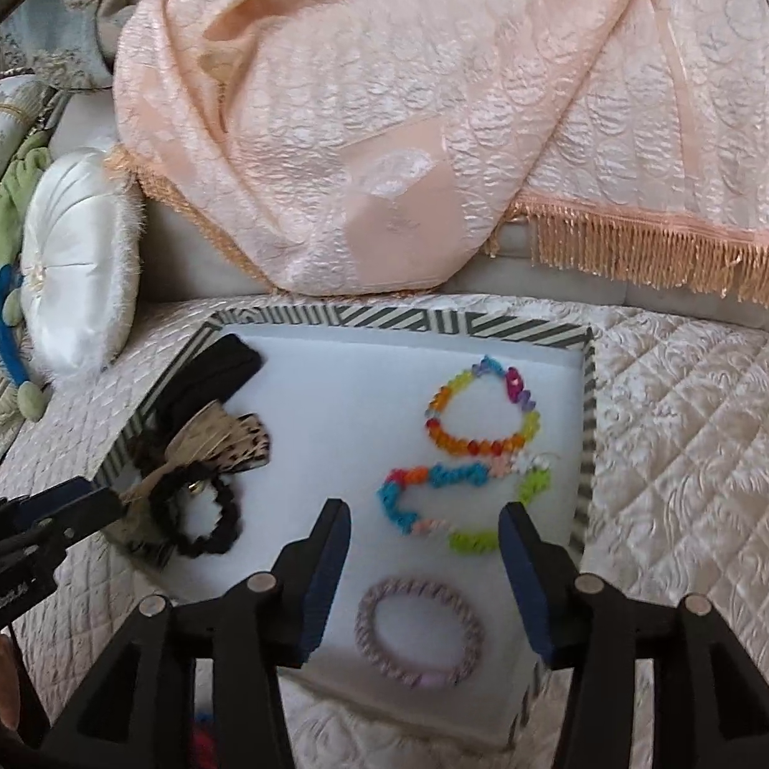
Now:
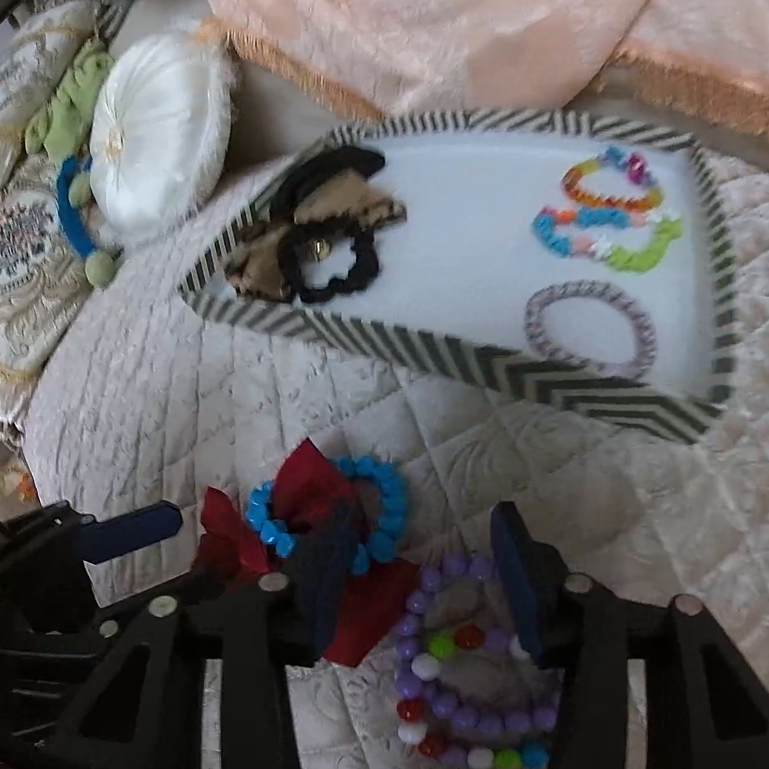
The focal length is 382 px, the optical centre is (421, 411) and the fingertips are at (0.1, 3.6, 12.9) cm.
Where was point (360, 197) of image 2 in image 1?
[225, 433]
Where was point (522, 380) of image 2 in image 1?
[334, 691]
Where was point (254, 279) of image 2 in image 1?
[136, 524]
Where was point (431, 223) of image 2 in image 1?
[293, 465]
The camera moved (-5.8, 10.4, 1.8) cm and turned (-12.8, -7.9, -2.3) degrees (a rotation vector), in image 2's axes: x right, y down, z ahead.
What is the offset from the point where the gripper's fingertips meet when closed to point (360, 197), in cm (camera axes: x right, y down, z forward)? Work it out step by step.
Same point in image 1: (225, 433)
Lens distortion: too large to triangulate
Depth ≈ 22.1 cm
Right of the camera ≈ -4.0 cm
Down from the camera ≈ -14.1 cm
Offset = (right, down, depth) - fingertips = (-4.0, -14.1, 22.1) - (0.1, 3.6, 12.9) = (-4.1, -17.7, 9.2) cm
Would closing now pinch that exact spot? no
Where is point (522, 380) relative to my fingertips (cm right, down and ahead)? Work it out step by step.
Same point in image 1: (334, 691)
Lens distortion: too large to triangulate
Depth ≈ 14.1 cm
Right of the camera = (x - centre x) · depth / focal length = (522 - 421) · 14.1 / 382 = 3.7 cm
Down from the camera = (y - centre y) · depth / focal length = (380 - 411) · 14.1 / 382 = -1.1 cm
Offset = (right, down, depth) - fingertips = (3.7, -1.1, 14.1) - (0.1, 3.6, 12.9) = (3.6, -4.7, 1.2) cm
Would closing now pinch that exact spot? no
